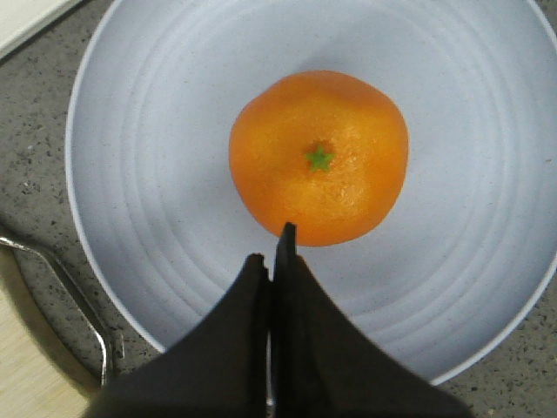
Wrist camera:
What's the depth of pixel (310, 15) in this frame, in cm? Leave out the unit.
22.0

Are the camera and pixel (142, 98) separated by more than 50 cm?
No.

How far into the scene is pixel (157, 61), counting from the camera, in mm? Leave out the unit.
213

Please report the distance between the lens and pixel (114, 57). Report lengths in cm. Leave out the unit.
20.0

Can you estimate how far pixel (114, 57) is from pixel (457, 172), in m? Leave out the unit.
0.176

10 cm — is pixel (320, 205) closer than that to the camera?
No.

